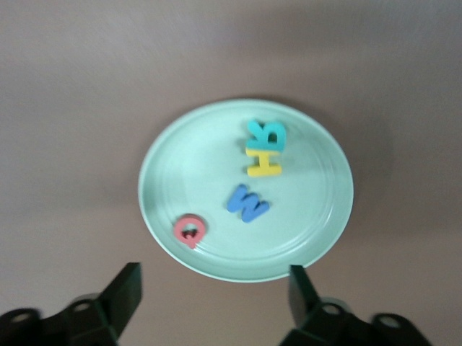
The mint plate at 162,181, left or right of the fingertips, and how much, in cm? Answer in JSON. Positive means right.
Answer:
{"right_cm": -5.9}
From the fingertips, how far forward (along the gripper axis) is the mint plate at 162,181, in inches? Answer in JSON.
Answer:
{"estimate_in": 4.3}
